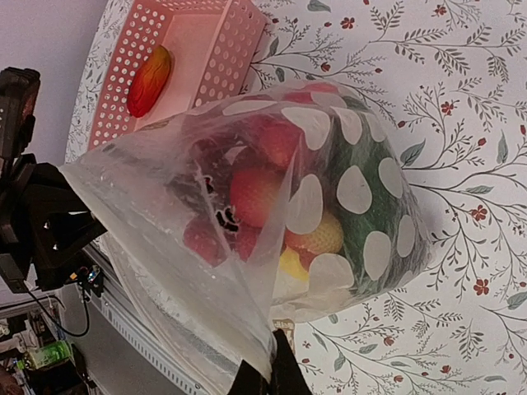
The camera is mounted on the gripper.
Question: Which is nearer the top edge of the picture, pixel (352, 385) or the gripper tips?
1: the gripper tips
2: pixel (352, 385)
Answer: 1: the gripper tips

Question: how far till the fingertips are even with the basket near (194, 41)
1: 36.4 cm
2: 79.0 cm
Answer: 1: 36.4 cm

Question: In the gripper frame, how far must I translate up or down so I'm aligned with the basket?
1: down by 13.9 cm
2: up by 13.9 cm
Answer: 2: up by 13.9 cm

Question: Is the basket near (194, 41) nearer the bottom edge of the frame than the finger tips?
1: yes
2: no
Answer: 2: no

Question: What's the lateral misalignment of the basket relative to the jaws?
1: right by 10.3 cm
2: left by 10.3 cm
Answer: 2: left by 10.3 cm

